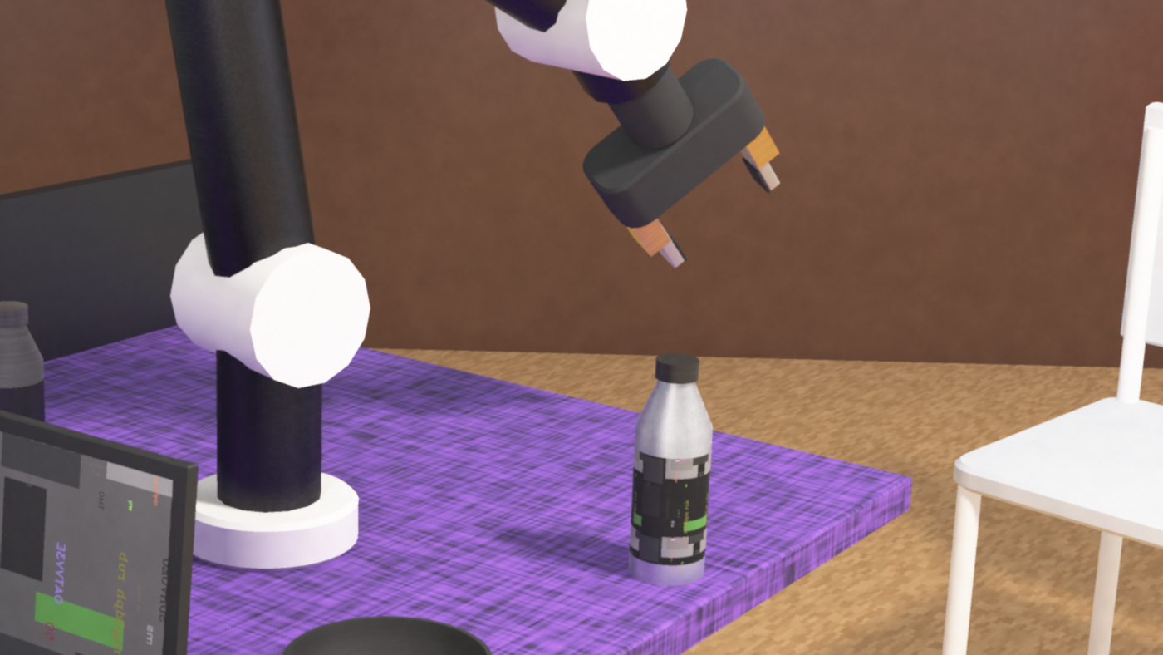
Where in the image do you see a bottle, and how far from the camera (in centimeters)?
(671, 478), 141.5 centimeters

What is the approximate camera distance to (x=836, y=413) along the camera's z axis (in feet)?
13.587

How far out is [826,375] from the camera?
4.401 m

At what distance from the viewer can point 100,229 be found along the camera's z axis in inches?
75.59

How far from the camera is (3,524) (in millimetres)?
1107

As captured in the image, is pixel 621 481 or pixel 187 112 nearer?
pixel 187 112

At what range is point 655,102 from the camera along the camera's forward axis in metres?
1.565

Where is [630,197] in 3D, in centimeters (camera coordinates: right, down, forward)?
(3.8, -10.1, 160.9)

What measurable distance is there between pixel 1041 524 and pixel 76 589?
2714 millimetres

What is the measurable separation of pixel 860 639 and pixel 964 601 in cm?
61.4

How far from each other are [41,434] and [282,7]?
326.7 cm

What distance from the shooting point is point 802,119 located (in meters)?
4.370

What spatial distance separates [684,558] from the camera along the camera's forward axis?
1433mm

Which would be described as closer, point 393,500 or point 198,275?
point 198,275

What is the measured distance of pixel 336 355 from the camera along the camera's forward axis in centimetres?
142.4

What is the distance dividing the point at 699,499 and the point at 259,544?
304 mm

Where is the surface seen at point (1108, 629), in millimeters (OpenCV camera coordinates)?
(709, 406, 2784)

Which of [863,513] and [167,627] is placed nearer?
[167,627]
